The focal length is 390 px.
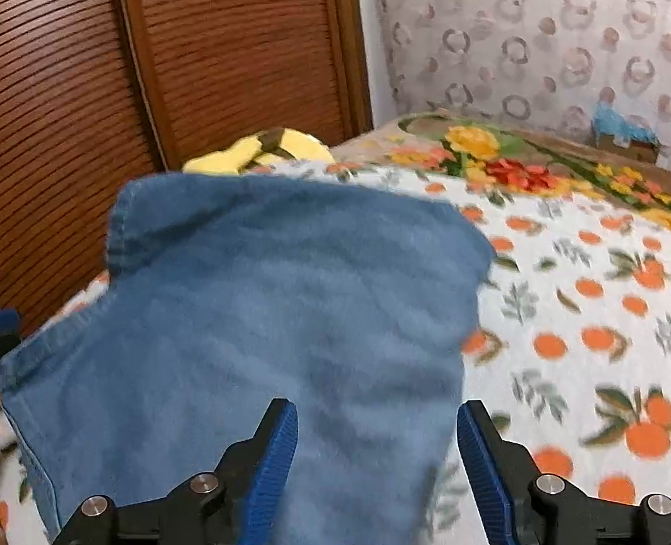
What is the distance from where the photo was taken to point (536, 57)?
1.52m

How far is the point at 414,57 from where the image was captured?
75.07 inches

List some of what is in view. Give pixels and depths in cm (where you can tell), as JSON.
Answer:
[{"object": "pants", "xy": [254, 336]}, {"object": "floral blanket", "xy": [558, 165], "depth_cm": 101.9}]

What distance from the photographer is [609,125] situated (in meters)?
1.40

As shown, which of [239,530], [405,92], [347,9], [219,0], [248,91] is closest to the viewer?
[239,530]

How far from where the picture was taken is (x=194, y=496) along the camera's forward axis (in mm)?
66

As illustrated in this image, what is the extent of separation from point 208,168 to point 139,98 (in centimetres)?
31.4

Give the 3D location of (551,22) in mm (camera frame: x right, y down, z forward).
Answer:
(958, -1213, 1367)

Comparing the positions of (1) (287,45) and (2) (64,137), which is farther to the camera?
(1) (287,45)

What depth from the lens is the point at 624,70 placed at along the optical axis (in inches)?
50.33

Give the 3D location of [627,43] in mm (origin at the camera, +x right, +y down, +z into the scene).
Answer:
(1272, -1098, 1192)

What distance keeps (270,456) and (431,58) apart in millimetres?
2202

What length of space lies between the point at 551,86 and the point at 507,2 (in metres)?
0.48

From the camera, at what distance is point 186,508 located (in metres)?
0.06

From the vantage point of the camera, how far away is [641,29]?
1106 millimetres

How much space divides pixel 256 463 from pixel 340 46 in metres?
1.38

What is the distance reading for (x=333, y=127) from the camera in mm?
1304
